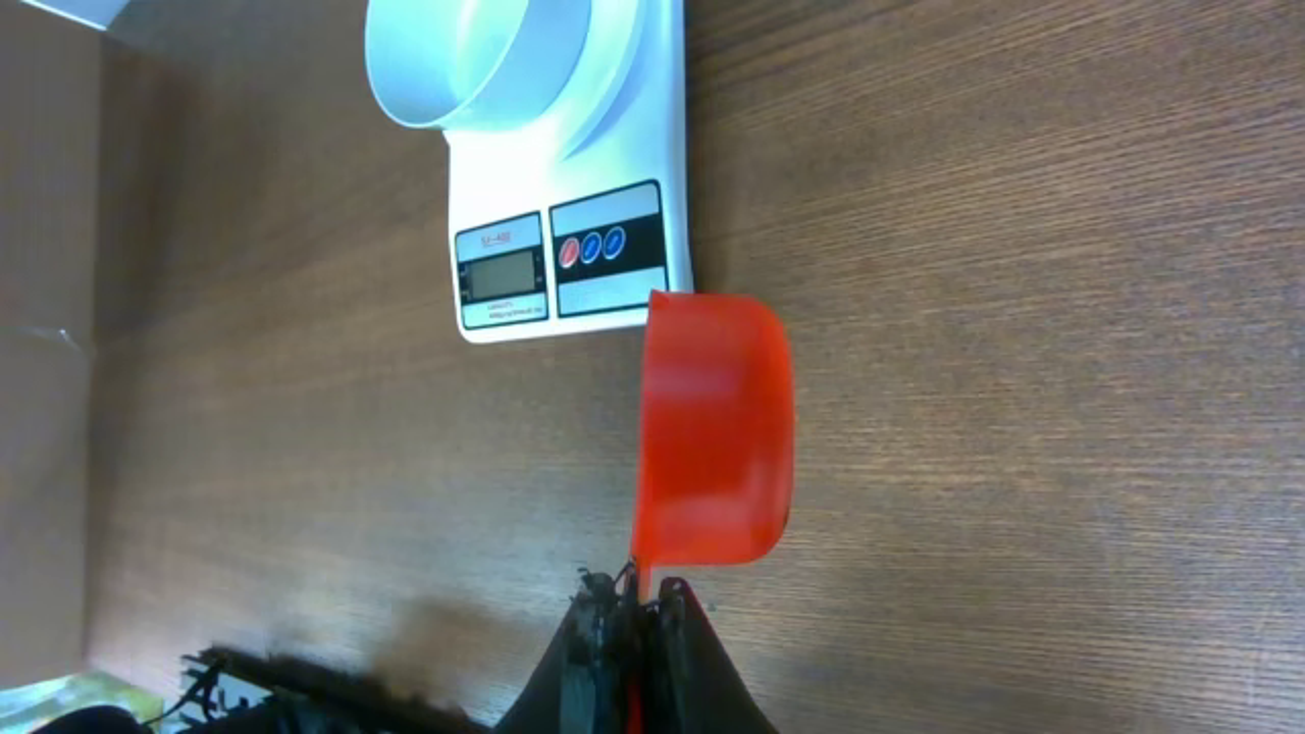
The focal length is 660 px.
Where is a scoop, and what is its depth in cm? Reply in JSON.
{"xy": [714, 498], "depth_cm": 9.7}
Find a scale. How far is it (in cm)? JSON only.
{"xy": [567, 206], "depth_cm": 32.5}
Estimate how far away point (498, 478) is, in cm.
37.6
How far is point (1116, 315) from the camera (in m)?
0.210
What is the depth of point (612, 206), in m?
0.309
